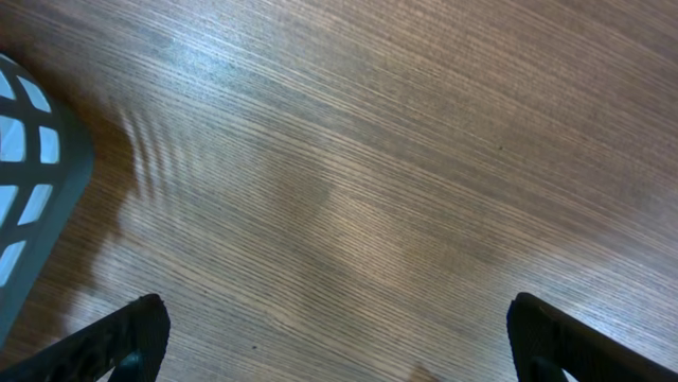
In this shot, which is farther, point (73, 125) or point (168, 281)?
point (168, 281)

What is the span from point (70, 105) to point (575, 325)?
0.901 ft

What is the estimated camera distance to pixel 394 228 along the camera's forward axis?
9.08 inches

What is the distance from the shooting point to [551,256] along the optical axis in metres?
0.239

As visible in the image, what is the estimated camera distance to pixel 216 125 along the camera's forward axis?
0.221 meters

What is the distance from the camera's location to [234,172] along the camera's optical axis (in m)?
0.222

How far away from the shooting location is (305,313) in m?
0.228

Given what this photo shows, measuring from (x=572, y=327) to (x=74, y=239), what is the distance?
262mm

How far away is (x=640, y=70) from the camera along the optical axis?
0.783 ft

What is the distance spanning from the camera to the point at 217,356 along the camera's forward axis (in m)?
0.225

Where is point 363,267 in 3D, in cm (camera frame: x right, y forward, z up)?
(1.6, 23.0, -5.1)

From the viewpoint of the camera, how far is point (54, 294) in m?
0.217

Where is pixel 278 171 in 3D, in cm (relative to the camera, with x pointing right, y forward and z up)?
(-4.0, 22.4, 1.3)

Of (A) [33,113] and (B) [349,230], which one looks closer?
(A) [33,113]

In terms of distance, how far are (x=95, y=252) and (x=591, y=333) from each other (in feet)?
0.839

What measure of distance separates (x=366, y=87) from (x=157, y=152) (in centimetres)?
14.1

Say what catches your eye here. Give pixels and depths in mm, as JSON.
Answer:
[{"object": "grey basket", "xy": [31, 181], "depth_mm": 155}, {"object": "wooden table", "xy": [370, 159], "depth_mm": 228}]
